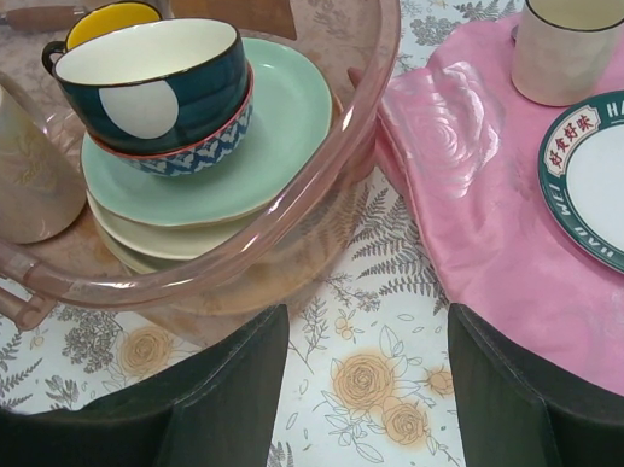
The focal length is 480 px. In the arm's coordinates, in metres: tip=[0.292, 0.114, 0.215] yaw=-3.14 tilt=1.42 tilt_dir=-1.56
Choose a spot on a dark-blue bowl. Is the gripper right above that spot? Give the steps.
Dark-blue bowl: pixel (151, 87)
Going straight down, the gripper lands at: (386, 436)
Gap right in the image ≈ -0.122 m
Gap up in the image ≈ 0.151 m
Image right, in the arm's axes = (cos(yaw), sin(yaw)) = (cos(-3.14), sin(-3.14)) = (-1.000, -0.002)
Image up, in the arm's axes = (-sin(yaw), cos(yaw)) = (0.002, -1.000)
Move = gap right × image right + gap up × image up = -0.122 × (-1.000, -0.002) + 0.151 × (0.002, -1.000) = (0.122, -0.151) m
Target = tip + move = (0.292, 0.114) + (0.122, -0.151) = (0.414, -0.037) m
Distance to move = √(0.122² + (-0.151)²) = 0.194 m
Lined up (within 0.02 m)? 0.194 ≥ 0.02, so no
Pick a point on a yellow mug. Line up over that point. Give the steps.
Yellow mug: pixel (127, 13)
Going straight down, the gripper lands at: (386, 436)
Gap right in the image ≈ -0.234 m
Gap up in the image ≈ 0.356 m
Image right, in the arm's axes = (cos(yaw), sin(yaw)) = (cos(-3.14), sin(-3.14)) = (-1.000, -0.002)
Image up, in the arm's axes = (-sin(yaw), cos(yaw)) = (0.002, -1.000)
Move = gap right × image right + gap up × image up = -0.234 × (-1.000, -0.002) + 0.356 × (0.002, -1.000) = (0.235, -0.356) m
Target = tip + move = (0.292, 0.114) + (0.235, -0.356) = (0.527, -0.242) m
Distance to move = √(0.235² + (-0.356)²) = 0.427 m
Lined up already (within 0.02 m)? 0.427 ≥ 0.02, so no
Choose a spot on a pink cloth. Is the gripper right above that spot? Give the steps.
Pink cloth: pixel (458, 152)
Going straight down, the gripper lands at: (386, 436)
Gap right in the image ≈ 0.067 m
Gap up in the image ≈ 0.235 m
Image right, in the arm's axes = (cos(yaw), sin(yaw)) = (cos(-3.14), sin(-3.14)) = (-1.000, -0.002)
Image up, in the arm's axes = (-sin(yaw), cos(yaw)) = (0.002, -1.000)
Move = gap right × image right + gap up × image up = 0.067 × (-1.000, -0.002) + 0.235 × (0.002, -1.000) = (-0.067, -0.235) m
Target = tip + move = (0.292, 0.114) + (-0.067, -0.235) = (0.225, -0.121) m
Distance to move = √((-0.067)² + (-0.235)²) = 0.244 m
Lined up (within 0.02 m)? 0.244 ≥ 0.02, so no
